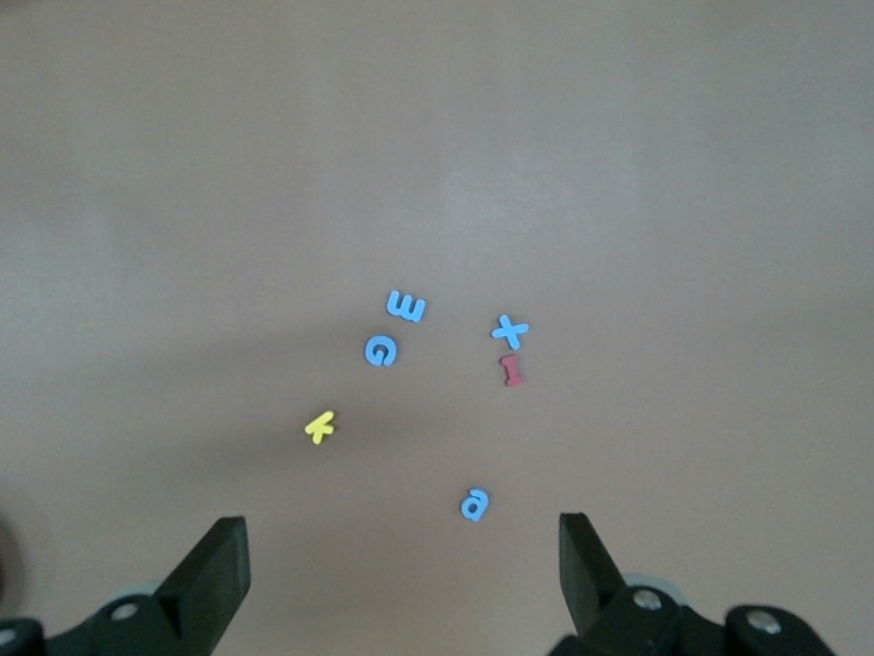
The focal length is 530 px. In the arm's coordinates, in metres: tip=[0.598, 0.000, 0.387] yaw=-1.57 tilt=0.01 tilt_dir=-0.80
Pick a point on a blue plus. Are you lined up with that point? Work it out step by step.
Blue plus: pixel (508, 331)
Where the gripper would land: (422, 347)
Gap right in the picture ≈ 0.089 m
Gap up in the picture ≈ 0.016 m
Picture right, in the arm's axes = (cos(yaw), sin(yaw)) = (cos(-1.57), sin(-1.57)) = (0.001, -1.000)
Picture up, in the arm's axes = (-sin(yaw), cos(yaw)) = (1.000, 0.001)
Move = gap right × picture right + gap up × picture up = 0.089 × (0.001, -1.000) + 0.016 × (1.000, 0.001) = (0.016, -0.089) m
New position = tip + move = (0.598, 0.000) + (0.016, -0.089) = (0.614, -0.089) m
Distance to move = √(0.016² + (-0.089)²) = 0.090 m
Lined up (within 0.02 m)? 0.090 ≥ 0.02, so no
